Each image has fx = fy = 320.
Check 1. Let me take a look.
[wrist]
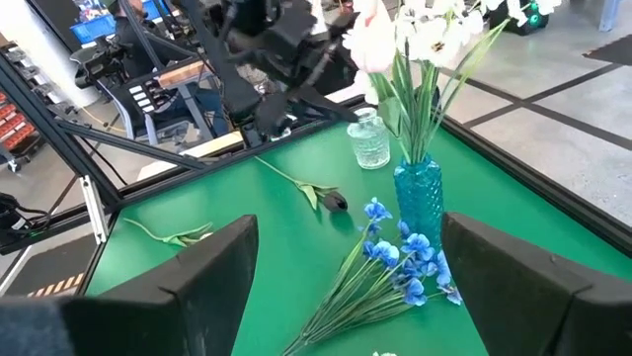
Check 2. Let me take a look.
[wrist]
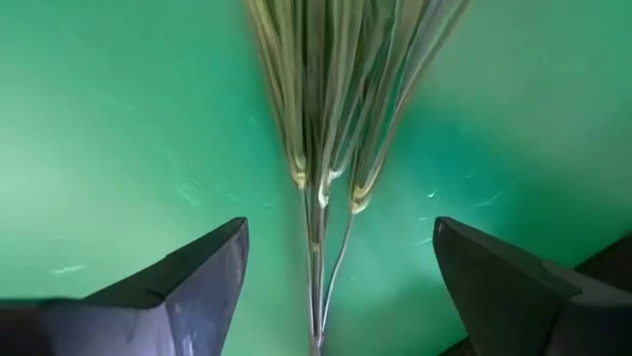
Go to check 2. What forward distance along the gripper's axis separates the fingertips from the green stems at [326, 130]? 2.0cm
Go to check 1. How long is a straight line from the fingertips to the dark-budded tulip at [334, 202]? 41.4cm
